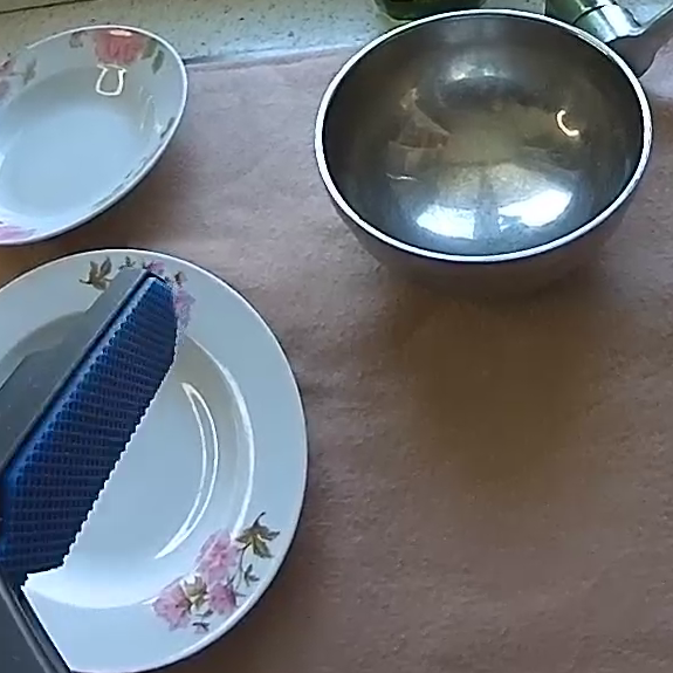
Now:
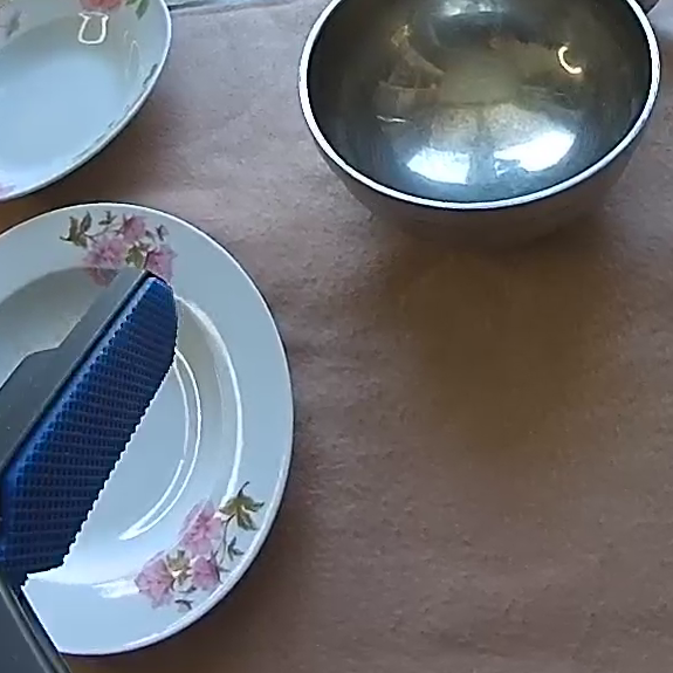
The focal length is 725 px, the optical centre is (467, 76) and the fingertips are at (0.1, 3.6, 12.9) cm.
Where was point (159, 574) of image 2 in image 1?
[177, 598]
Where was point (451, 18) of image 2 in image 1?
[456, 82]
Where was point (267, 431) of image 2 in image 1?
[280, 467]
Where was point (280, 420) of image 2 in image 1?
[294, 457]
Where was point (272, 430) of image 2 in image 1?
[285, 466]
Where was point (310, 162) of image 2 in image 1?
[322, 215]
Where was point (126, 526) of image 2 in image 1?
[144, 552]
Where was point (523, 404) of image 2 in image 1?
[521, 442]
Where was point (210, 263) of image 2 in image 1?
[226, 309]
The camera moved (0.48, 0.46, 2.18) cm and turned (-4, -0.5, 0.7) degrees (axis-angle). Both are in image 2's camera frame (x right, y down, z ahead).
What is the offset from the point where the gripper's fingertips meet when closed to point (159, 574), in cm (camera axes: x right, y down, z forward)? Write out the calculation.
Match in image 1: (177, 598)
Lens distortion: too large to triangulate
Depth ~ 20.0 cm
Right of the camera ~ -11.3 cm
Down from the camera ~ 18.2 cm
From the fingertips = (right, down, depth) - fingertips = (-11.3, 18.2, 20.0) - (0.1, 3.6, 12.9) = (-11.4, 14.6, 7.1) cm
Would the fingertips close on that exact spot? no
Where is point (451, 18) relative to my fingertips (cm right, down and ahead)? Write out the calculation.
Match in image 1: (456, 82)
Lens distortion: small
With the camera's turn undone = (456, 82) rotated by (4, 0.5, -0.7) degrees = (462, 31)
Disparity in y = 31 - 18 = 13 px
Pixels from centre = 31 - 76 = -45 px
Depth = (focal length * move down - pixels from centre * move ahead) / disparity = (725 * 0.46 - (-45) * 2.18) / 13 = (333.5 - (-98.1)) / 13 = 431.6 / 13 = 33.2 cm
Right of the camera = (x - centre x) * depth / focal length = (451 - 467) * 33.2 / 725 = -0.7 cm
Down from the camera = (y - centre y) * depth / focal length = (18 - 76) * 33.2 / 725 = -2.7 cm
From the fingertips = (right, down, depth) - fingertips = (-0.7, -2.7, 33.2) - (0.1, 3.6, 12.9) = (-0.8, -6.3, 20.3) cm
Would the fingertips close on that exact spot? no
